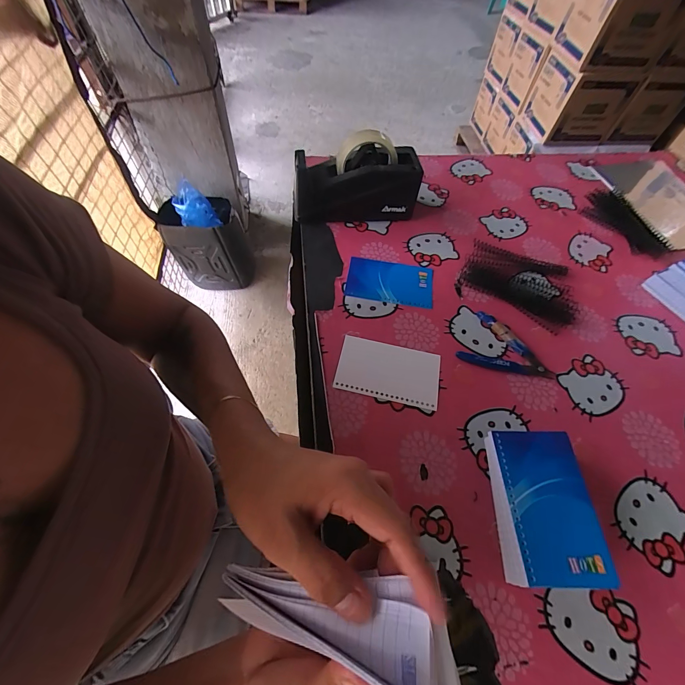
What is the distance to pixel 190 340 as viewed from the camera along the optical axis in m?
0.33

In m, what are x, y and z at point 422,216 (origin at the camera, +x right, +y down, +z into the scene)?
(0.143, -0.227, 0.608)

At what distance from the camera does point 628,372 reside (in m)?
0.46

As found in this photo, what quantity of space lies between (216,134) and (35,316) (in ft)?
4.56

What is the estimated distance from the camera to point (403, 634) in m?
0.17

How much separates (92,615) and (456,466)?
33.1 cm

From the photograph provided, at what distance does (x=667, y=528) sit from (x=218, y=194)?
64.44 inches

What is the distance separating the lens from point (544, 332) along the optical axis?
1.604 feet

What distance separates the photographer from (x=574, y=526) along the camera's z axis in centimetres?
30.8

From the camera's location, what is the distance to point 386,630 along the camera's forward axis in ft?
0.56

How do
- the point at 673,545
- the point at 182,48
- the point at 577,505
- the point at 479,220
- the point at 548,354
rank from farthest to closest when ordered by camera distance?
the point at 182,48
the point at 479,220
the point at 548,354
the point at 673,545
the point at 577,505

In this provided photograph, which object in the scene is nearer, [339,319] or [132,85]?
[339,319]

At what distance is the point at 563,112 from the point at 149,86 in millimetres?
1939

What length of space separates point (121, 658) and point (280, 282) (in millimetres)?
1488

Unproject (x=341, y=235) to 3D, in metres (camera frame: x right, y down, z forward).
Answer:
(-0.001, -0.179, 0.567)

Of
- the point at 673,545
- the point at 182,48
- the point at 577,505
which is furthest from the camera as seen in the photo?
the point at 182,48

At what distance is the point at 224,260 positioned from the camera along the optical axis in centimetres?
145.4

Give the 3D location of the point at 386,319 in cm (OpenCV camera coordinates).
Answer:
(6.2, -3.3, 48.2)

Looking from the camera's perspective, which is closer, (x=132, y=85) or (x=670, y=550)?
(x=670, y=550)

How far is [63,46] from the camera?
2.994 feet

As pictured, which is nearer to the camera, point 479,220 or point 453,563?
point 453,563

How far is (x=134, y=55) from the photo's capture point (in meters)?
1.07

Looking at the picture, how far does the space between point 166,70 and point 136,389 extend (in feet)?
4.40
